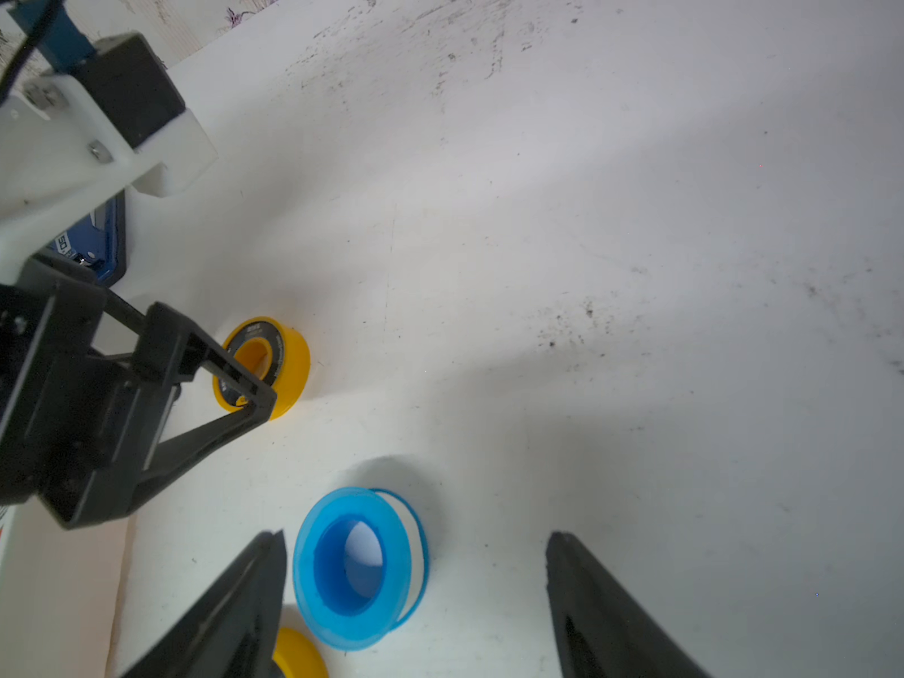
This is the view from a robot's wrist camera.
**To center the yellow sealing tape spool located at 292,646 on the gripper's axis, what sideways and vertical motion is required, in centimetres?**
left by 5 centimetres, down by 10 centimetres

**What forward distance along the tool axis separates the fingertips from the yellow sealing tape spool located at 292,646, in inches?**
1 inch

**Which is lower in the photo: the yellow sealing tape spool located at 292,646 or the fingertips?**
the yellow sealing tape spool located at 292,646

